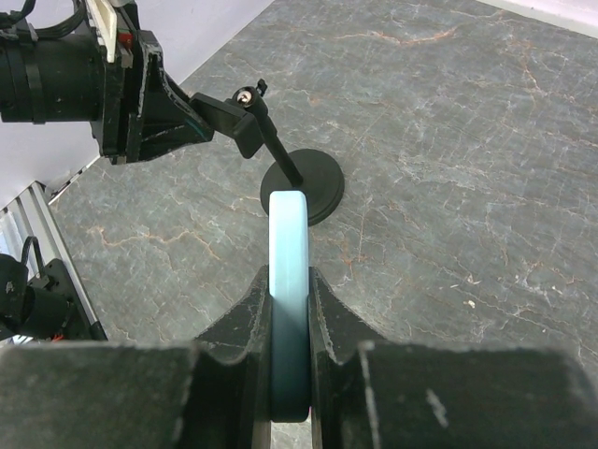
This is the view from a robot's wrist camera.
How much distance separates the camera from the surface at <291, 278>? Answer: Approximately 4.3 in
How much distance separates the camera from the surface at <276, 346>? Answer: Approximately 4.1 in
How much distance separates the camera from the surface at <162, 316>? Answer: Approximately 18.6 in
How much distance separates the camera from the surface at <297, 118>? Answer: Approximately 21.2 in
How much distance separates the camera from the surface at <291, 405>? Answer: Approximately 4.0 in
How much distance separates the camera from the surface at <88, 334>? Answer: Approximately 19.2 in
